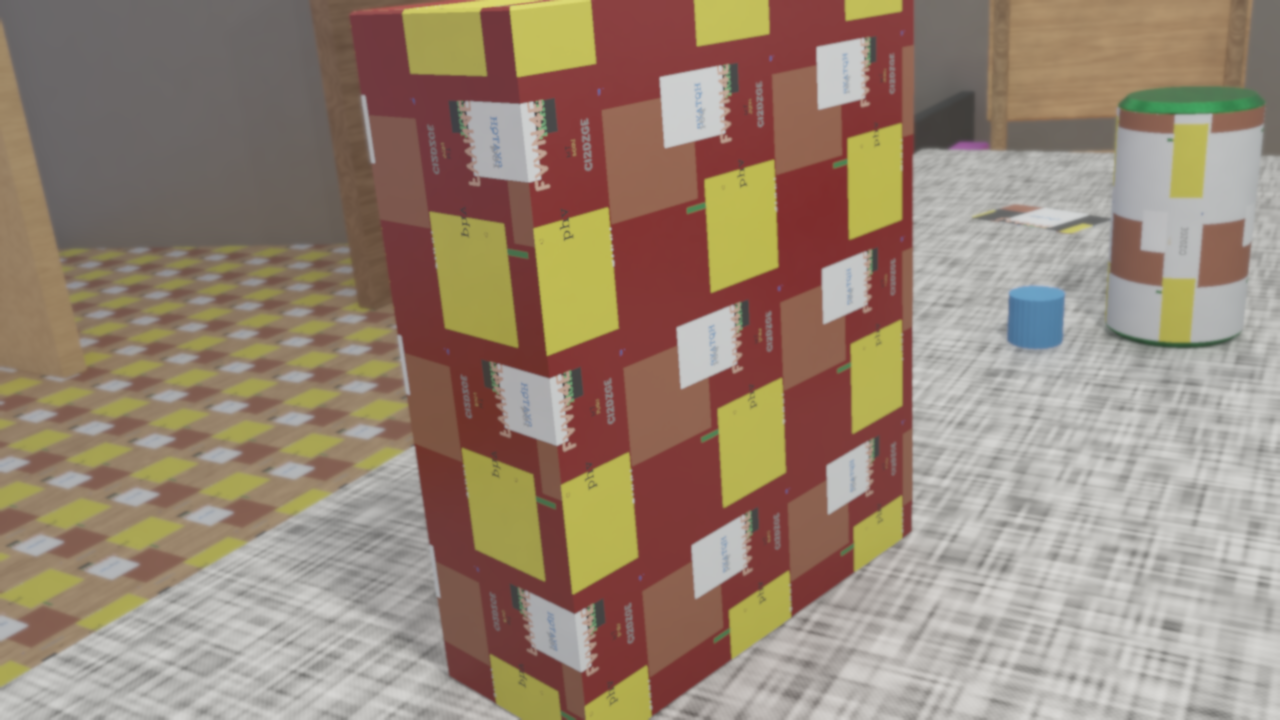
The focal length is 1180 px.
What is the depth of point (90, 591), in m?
1.813
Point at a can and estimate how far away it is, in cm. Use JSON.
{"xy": [1183, 214], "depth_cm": 56.7}
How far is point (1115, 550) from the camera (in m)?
0.413
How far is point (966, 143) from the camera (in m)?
2.577
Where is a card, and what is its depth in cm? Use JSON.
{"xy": [1043, 218], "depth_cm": 86.0}
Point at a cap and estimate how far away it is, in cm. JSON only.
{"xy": [1036, 317], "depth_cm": 60.2}
